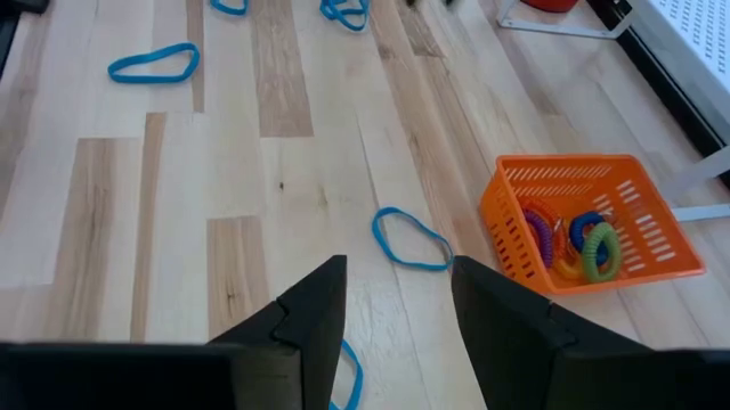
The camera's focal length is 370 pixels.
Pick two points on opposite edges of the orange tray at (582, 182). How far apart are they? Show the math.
True size ≈ 15.7 cm
Edges: (486, 226), (677, 221)
Size in the image = √((677 - 486)² + (226 - 221)²) = 191 px
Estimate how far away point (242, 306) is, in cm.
24.4
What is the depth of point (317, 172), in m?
0.310
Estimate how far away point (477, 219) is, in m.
0.329
